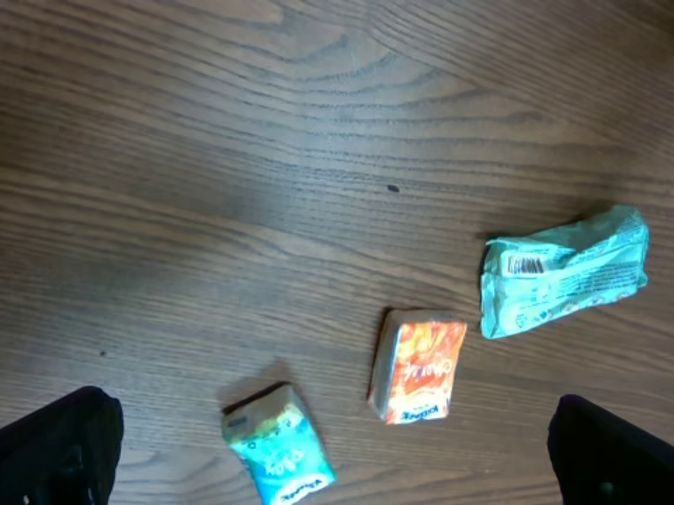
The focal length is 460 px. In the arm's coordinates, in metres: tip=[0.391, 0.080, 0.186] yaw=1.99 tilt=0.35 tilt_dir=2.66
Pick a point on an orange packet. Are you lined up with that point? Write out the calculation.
Orange packet: at (423, 334)
Going straight down, the gripper lands at: (241, 235)
Offset right in the image ≈ 0.112 m
Offset up in the image ≈ -0.065 m
Image right, in the arm's axes = (cos(yaw), sin(yaw)) = (cos(1.99), sin(1.99)) = (-0.407, 0.913)
Image up, in the arm's axes = (-sin(yaw), cos(yaw)) = (-0.913, -0.407)
Move = offset right × image right + offset up × image up = 0.112 × (-0.407, 0.913) + (-0.065) × (-0.913, -0.407) = (0.014, 0.129) m
New position = tip + move = (0.391, 0.080) + (0.014, 0.129) = (0.405, 0.209) m
Distance to move = √(0.014² + 0.129²) = 0.130 m
Lined up (within 0.02 m)? 0.130 ≥ 0.02, so no
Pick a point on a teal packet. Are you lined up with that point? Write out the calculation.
Teal packet: at (560, 271)
Going straight down, the gripper lands at: (241, 235)
Offset right in the image ≈ 0.211 m
Offset up in the image ≈ -0.028 m
Image right, in the arm's axes = (cos(yaw), sin(yaw)) = (cos(1.99), sin(1.99)) = (-0.407, 0.913)
Image up, in the arm's axes = (-sin(yaw), cos(yaw)) = (-0.913, -0.407)
Move = offset right × image right + offset up × image up = 0.211 × (-0.407, 0.913) + (-0.028) × (-0.913, -0.407) = (-0.060, 0.204) m
New position = tip + move = (0.391, 0.080) + (-0.060, 0.204) = (0.331, 0.284) m
Distance to move = √((-0.060)² + 0.204²) = 0.213 m
Lined up (within 0.02 m)? 0.213 ≥ 0.02, so no
